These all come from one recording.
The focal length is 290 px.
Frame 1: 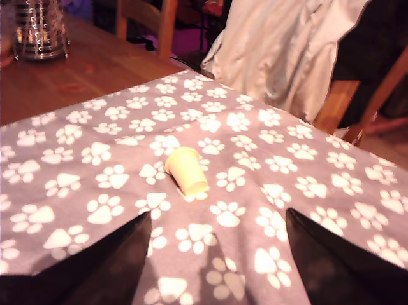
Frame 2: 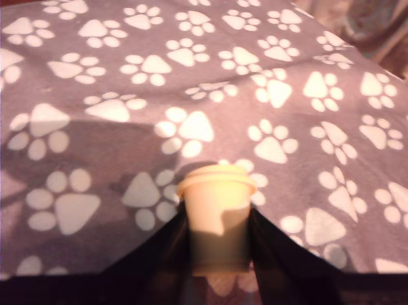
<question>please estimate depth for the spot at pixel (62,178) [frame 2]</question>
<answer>0.139 m</answer>
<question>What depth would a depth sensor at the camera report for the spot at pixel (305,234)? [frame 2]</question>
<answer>0.144 m</answer>
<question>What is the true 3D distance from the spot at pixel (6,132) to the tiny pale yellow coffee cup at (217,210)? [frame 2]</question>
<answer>0.117 m</answer>
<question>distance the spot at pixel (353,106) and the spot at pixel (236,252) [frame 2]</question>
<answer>0.158 m</answer>
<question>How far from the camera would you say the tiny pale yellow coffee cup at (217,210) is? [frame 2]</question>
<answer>0.115 m</answer>
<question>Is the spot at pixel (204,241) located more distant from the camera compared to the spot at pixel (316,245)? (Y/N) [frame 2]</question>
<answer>N</answer>
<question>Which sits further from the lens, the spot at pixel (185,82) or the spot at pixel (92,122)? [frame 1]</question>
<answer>The spot at pixel (185,82)</answer>
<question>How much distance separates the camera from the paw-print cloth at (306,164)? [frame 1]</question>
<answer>0.331 m</answer>
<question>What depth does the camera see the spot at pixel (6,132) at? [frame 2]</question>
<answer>0.148 m</answer>
